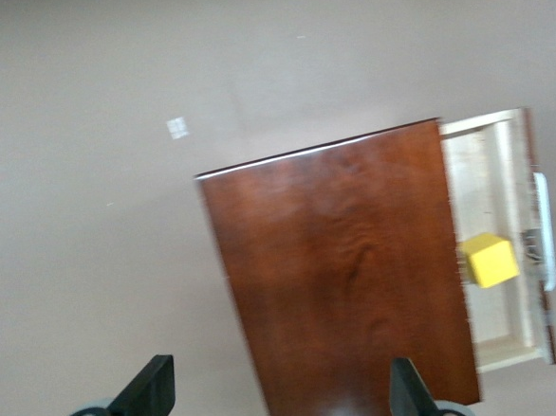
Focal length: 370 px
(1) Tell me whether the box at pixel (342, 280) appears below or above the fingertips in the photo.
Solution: above
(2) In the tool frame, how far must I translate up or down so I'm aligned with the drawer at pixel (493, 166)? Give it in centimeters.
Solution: up 11.2
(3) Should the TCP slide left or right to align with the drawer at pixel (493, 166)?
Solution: right
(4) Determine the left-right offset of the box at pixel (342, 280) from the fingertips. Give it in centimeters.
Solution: right 4.8
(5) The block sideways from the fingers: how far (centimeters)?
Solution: right 23.9
